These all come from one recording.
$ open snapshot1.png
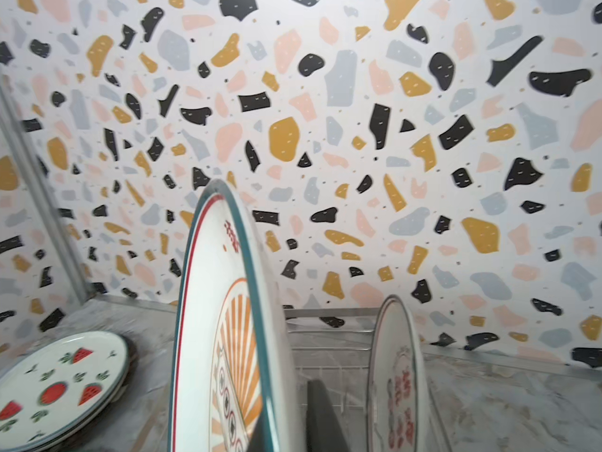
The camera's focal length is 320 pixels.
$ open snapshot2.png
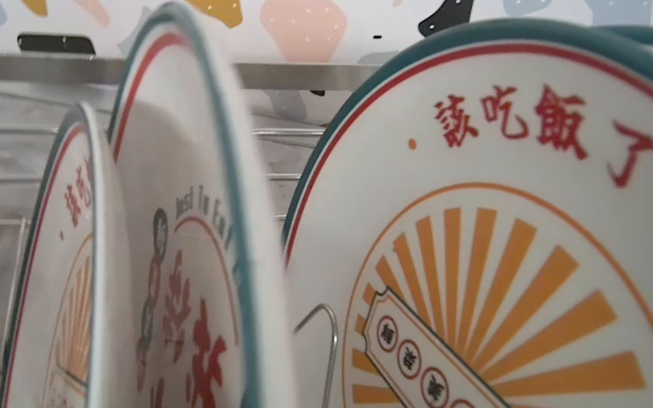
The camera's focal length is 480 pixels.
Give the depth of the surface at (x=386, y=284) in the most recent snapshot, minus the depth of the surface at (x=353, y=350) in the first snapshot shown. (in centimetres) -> -37 centimeters.
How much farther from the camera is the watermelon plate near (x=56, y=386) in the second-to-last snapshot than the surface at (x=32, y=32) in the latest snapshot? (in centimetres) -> 19 centimeters.
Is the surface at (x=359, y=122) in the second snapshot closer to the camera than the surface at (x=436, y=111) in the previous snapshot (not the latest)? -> Yes.
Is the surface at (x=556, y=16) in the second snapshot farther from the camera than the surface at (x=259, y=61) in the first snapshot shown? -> No.
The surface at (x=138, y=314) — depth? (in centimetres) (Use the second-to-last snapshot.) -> About 70 centimeters.
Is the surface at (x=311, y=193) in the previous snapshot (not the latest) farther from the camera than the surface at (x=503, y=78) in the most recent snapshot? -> Yes.
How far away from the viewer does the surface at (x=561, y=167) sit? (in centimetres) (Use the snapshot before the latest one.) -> About 40 centimeters.
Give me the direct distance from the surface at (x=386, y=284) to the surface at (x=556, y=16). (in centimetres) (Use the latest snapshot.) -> About 24 centimeters.
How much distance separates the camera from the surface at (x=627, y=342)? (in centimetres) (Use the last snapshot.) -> About 12 centimeters.
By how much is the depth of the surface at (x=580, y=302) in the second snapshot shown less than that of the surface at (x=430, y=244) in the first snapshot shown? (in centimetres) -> 37 centimeters.
